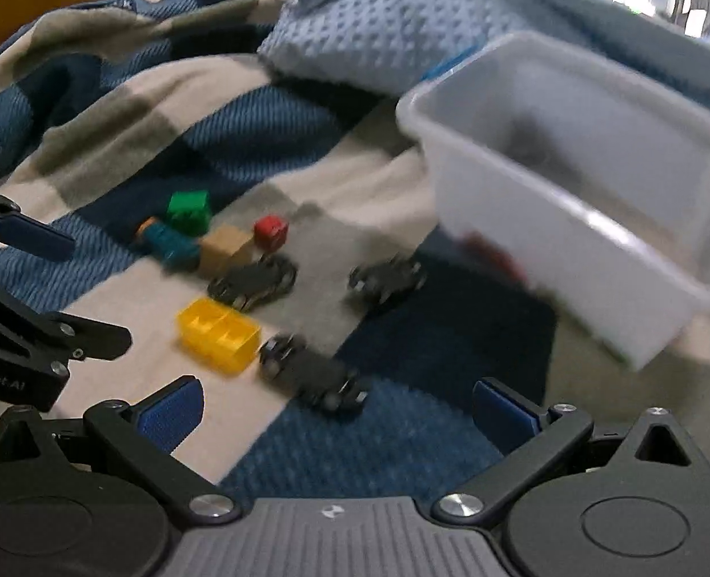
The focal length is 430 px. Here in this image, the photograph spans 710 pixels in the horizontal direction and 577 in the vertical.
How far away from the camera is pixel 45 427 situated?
0.222 feet

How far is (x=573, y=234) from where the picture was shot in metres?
0.240

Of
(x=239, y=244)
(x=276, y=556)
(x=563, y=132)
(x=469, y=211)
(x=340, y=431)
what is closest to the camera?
(x=276, y=556)

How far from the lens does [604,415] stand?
0.242 metres

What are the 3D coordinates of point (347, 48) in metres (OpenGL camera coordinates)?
(-0.006, 0.256, -0.405)

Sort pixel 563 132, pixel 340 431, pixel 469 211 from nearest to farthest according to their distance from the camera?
pixel 340 431
pixel 469 211
pixel 563 132

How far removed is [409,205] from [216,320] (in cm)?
23.8

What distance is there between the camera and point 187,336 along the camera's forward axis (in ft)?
0.794

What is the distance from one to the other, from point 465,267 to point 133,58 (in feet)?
1.751

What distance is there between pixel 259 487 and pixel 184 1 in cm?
71.3

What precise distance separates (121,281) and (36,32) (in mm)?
392

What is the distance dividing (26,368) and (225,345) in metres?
0.132

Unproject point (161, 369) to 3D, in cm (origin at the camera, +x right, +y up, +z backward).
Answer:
(-11.4, -4.9, -23.1)

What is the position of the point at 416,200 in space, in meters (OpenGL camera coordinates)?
(0.062, 0.088, -0.419)

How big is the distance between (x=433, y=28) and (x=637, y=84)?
0.723ft

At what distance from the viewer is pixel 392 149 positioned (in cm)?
46.4

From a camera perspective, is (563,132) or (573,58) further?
(563,132)

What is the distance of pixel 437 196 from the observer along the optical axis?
36.4 centimetres

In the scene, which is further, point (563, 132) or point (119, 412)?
point (563, 132)

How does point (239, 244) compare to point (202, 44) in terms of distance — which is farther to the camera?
point (202, 44)

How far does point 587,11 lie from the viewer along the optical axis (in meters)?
0.333

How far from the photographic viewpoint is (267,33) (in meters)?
0.601

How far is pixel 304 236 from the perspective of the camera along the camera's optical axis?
0.355 meters
